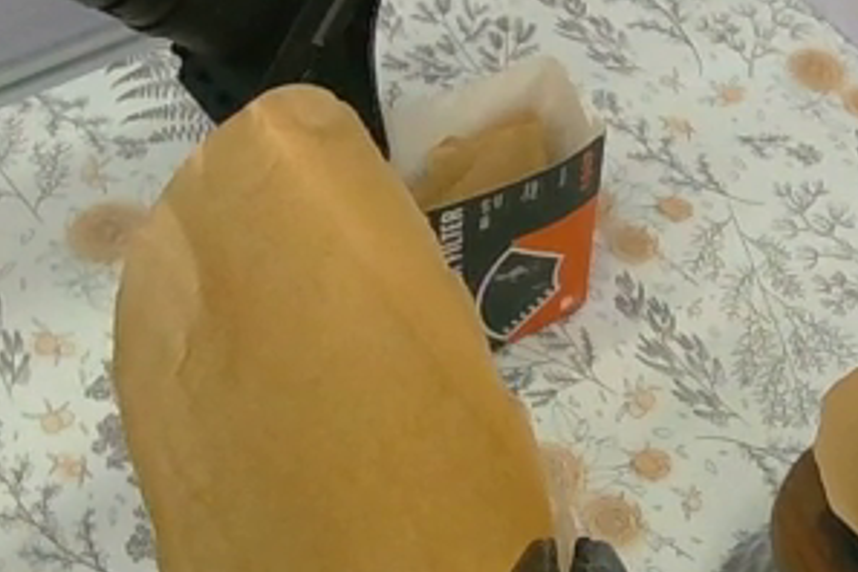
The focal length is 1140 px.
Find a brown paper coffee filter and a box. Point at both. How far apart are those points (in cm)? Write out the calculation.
Brown paper coffee filter: at (330, 443), depth ≈ 14.1 cm
Box: at (518, 241), depth ≈ 53.6 cm
Difference in the image plane ≈ 8.9 cm
Depth difference = 53.6 − 14.1 = 39.5 cm
Straight-line distance = √(difference in the image plane² + depth difference²) = √(8.9² + 39.5²) = 40.5 cm
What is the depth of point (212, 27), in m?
0.41
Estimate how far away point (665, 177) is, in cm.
68.4
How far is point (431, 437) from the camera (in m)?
0.14
